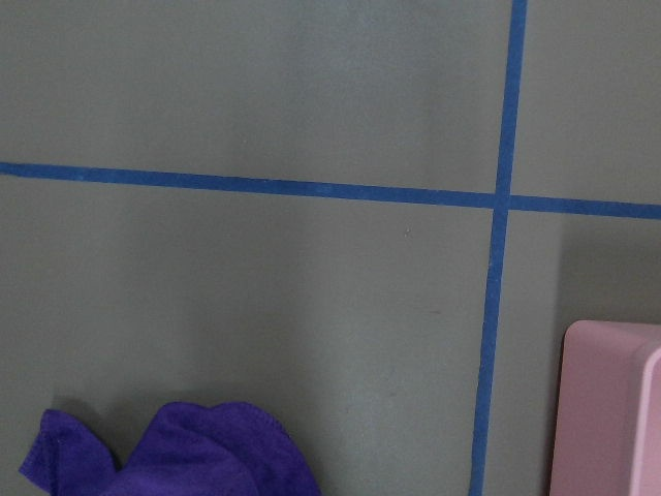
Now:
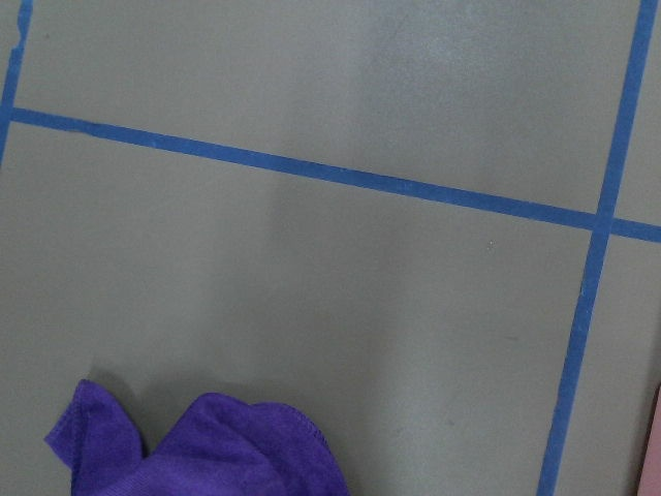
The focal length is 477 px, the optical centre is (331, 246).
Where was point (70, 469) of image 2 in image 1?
[49, 493]
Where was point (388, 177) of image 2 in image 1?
[308, 182]
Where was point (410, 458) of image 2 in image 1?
[361, 431]
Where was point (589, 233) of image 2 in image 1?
[490, 210]
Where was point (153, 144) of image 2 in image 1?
[80, 177]
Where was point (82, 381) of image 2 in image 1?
[46, 411]
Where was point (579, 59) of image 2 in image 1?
[465, 55]
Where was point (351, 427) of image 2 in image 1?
[305, 412]
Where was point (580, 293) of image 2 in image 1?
[489, 265]
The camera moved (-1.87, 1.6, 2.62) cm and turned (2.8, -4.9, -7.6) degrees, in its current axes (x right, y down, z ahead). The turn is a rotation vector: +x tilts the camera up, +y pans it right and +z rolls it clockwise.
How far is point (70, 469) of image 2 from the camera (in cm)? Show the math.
In image 1: (49, 493)
Lens distortion: small
Without the rotation = (49, 493) rotated by (-2.8, 4.9, 7.6) degrees = (65, 474)
Parallax in x = 65 − 70 = -5 px, too small to triangulate
Depth ≈ 31.9 cm
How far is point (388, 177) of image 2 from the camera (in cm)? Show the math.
In image 1: (308, 182)
Lens distortion: small
Without the rotation = (308, 182) rotated by (-2.8, 4.9, 7.6) degrees = (356, 206)
Parallax in x = 356 − 388 = -32 px
Pixels from centre = 356 − 331 = 25 px
Depth = (focal length × move right − pixels from centre × move ahead) / parallax = (477 × (-1.87) − 25 × 2.62) / (-32) = (-891.99 − 65.5) / (-32) = -957.49 / (-32) = 29.9 cm
